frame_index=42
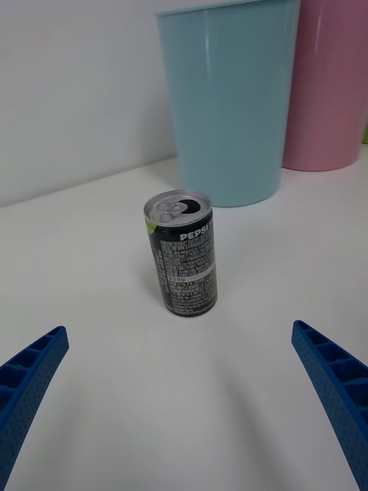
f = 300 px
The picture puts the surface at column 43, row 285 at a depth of thirty-three centimetres.
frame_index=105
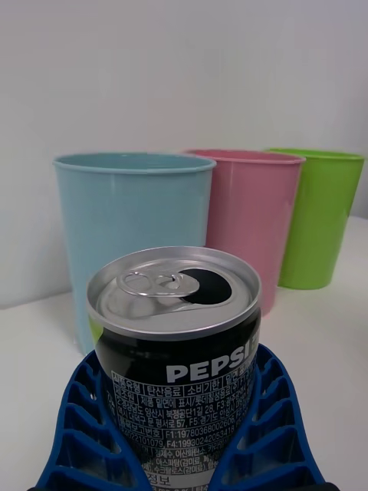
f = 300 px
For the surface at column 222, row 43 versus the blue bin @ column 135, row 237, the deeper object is the surface at column 222, row 43.
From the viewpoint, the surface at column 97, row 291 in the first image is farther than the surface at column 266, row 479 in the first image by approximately fifteen centimetres.
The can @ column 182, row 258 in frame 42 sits twenty-three centimetres from the camera.
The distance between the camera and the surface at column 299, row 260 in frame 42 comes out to thirty-one centimetres.
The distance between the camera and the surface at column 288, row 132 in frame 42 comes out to forty-five centimetres.
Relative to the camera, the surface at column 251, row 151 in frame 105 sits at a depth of forty-eight centimetres.
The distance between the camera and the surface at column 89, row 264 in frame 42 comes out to thirty-five centimetres.
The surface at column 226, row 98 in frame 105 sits fifty-three centimetres from the camera.
